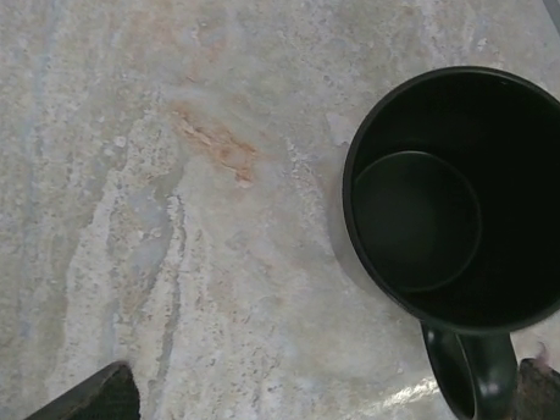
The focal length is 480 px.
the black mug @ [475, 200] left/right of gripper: right
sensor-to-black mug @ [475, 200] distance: 9.2 in
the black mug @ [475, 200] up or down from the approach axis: down
